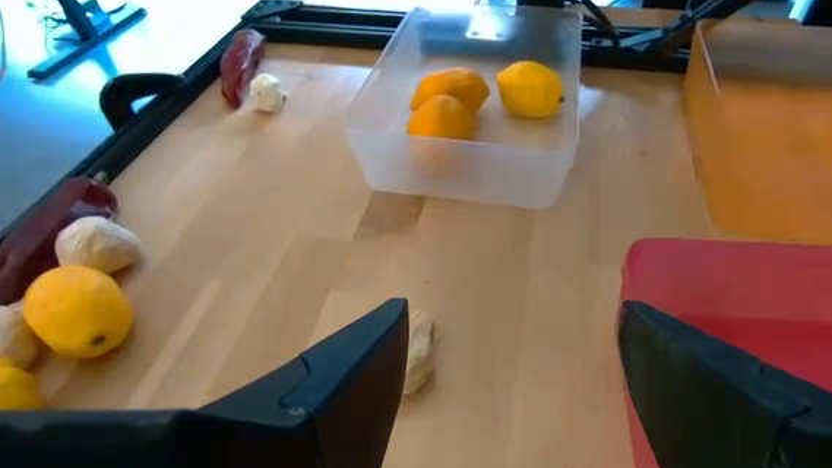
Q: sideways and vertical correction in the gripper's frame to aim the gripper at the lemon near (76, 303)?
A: 25.3 centimetres to the left and 7.9 centimetres down
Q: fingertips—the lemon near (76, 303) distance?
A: 30.9 centimetres
